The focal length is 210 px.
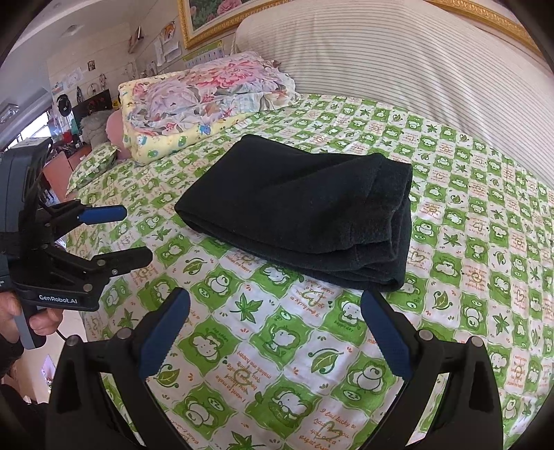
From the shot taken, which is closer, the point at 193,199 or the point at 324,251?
the point at 324,251

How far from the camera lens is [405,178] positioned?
0.162m

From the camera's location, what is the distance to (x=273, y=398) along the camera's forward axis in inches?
4.82

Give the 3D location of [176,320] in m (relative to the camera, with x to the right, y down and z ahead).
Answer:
(-0.047, 0.044, 0.087)

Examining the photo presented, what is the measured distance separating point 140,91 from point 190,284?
2.109 feet

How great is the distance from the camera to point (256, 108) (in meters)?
0.514

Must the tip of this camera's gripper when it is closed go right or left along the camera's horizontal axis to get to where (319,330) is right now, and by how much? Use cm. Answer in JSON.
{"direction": "right", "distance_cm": 3.6}

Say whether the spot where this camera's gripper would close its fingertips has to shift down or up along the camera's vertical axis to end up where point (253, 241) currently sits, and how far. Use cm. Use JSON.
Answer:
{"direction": "up", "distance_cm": 2.4}

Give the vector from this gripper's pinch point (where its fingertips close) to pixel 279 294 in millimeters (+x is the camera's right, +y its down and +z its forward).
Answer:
(3, 24, 59)

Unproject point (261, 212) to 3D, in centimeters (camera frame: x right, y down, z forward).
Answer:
(-1.3, -1.5, 20.1)

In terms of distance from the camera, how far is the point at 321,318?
0.555 feet

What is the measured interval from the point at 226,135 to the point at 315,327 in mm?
466

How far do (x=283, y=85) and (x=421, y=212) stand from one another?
0.492 m

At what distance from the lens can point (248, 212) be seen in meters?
0.207

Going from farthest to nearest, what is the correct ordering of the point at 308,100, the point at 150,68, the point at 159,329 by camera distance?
the point at 150,68
the point at 308,100
the point at 159,329

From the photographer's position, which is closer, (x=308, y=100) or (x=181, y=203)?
(x=181, y=203)

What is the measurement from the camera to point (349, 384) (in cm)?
12.3

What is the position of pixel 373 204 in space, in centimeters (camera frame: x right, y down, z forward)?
(8.1, -1.9, 16.2)

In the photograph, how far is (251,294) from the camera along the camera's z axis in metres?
0.190

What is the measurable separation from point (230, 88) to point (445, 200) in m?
0.529

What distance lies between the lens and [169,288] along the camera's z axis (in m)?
0.197

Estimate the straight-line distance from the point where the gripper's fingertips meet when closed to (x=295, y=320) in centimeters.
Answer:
6.2

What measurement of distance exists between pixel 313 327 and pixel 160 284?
0.529 feet

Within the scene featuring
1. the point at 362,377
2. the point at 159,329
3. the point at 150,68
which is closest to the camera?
the point at 159,329

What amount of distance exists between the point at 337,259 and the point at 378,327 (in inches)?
3.28

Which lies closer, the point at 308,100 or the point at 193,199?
the point at 193,199

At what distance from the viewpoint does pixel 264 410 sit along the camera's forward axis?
0.114 meters
